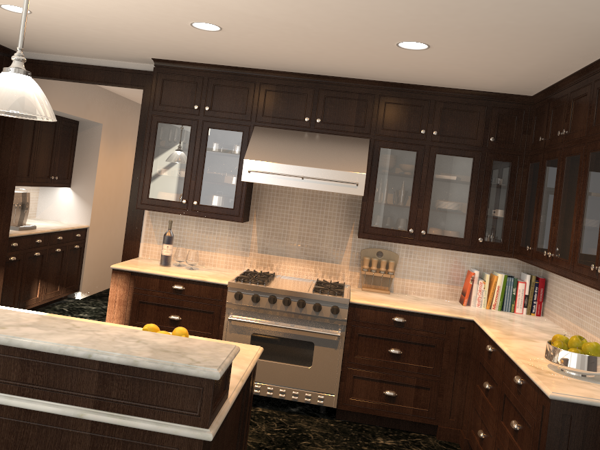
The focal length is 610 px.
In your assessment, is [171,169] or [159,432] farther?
[171,169]

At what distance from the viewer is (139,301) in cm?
469

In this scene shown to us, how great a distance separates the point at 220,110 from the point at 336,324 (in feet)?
6.30

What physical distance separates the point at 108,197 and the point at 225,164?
11.4 ft

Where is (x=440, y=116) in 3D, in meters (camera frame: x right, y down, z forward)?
(1.10, -0.85, 4.72)

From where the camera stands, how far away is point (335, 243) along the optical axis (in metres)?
5.14

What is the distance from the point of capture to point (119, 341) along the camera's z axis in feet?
6.61

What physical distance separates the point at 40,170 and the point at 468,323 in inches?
189

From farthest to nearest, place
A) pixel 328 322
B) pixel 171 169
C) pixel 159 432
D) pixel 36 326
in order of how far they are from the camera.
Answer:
pixel 171 169 → pixel 328 322 → pixel 36 326 → pixel 159 432

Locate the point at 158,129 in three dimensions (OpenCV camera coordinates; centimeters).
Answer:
(-117, -78, 492)

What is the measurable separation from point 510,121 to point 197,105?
248 cm

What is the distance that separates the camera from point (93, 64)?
5.25 meters

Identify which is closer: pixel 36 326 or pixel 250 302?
pixel 36 326

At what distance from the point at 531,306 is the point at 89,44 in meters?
4.01

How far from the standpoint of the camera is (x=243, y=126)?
485 centimetres

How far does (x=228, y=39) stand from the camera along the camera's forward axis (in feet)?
12.8

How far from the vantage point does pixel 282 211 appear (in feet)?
16.9

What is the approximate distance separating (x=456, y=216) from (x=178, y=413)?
3.34 meters

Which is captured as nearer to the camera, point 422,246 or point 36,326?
point 36,326

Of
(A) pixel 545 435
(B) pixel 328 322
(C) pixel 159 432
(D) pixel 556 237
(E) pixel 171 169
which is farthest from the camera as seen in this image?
(E) pixel 171 169

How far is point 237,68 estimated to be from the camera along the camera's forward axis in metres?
4.83

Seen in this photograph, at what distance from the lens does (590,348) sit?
3075mm

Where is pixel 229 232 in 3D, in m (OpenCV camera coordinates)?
(-0.61, 0.07, 5.21)
